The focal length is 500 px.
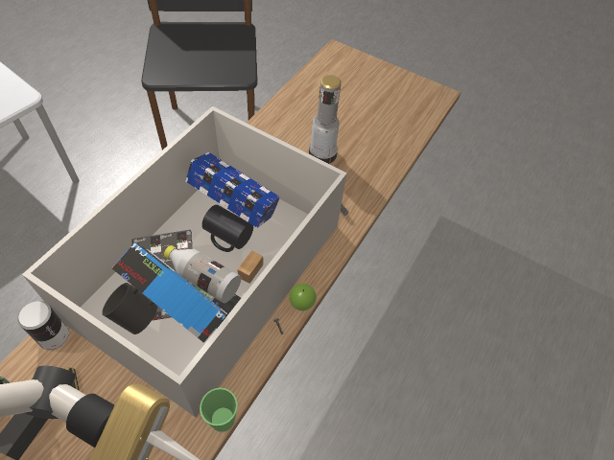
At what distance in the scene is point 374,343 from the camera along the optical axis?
183.6cm

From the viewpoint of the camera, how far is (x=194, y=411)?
40.68 inches

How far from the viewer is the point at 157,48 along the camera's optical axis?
201.6cm

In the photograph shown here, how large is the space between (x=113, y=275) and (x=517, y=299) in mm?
1503

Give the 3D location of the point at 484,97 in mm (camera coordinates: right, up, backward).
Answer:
(942, 703, -2660)

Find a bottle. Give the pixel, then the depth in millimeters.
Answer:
(204, 272), 1067 millimeters

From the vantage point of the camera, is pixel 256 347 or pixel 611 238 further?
pixel 611 238

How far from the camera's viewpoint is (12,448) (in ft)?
3.170

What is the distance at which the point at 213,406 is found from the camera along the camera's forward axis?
1050mm

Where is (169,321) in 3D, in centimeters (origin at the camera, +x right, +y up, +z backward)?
(-32.4, -21.6, -118.2)

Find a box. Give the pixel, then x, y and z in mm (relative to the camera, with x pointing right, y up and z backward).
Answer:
(232, 189), at (-182, 100, -1227)

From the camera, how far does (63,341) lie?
44.51 inches

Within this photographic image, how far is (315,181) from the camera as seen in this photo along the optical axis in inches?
49.67

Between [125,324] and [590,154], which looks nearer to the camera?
[125,324]

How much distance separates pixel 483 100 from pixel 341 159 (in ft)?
4.855

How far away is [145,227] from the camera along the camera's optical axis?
1.271 metres

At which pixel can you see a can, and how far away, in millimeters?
[328, 100], 1306 millimeters

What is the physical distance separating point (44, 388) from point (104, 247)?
46.2 centimetres

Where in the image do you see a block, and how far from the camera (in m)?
[19,434], 0.974 m

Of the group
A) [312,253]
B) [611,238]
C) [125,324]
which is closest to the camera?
[125,324]

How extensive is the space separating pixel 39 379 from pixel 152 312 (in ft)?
0.992
